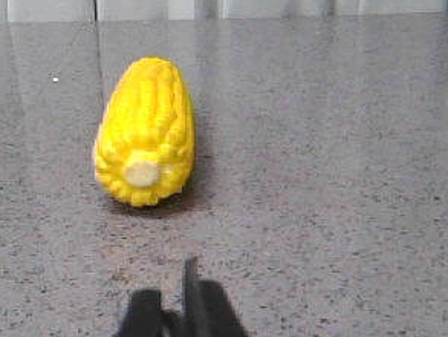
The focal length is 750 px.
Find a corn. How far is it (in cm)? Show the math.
Location: (144, 143)
Opposite edges: (98, 131), (193, 131)
Apparent size = 193 - 98 = 95 px
True size ≈ 4.8 cm
Depth = focal length · true size / apparent size = 750 · 4.8 / 95 = 37.9 cm
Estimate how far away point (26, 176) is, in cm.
42.2
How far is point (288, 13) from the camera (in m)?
0.77
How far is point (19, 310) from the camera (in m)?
0.30
